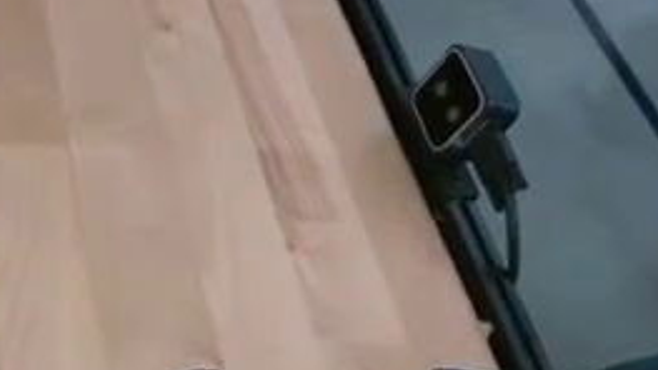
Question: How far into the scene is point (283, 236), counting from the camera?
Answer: I'd estimate 43.0cm.

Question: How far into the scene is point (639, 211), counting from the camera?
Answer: I'd estimate 187.6cm.

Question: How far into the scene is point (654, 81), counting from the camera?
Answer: I'd estimate 228.1cm.

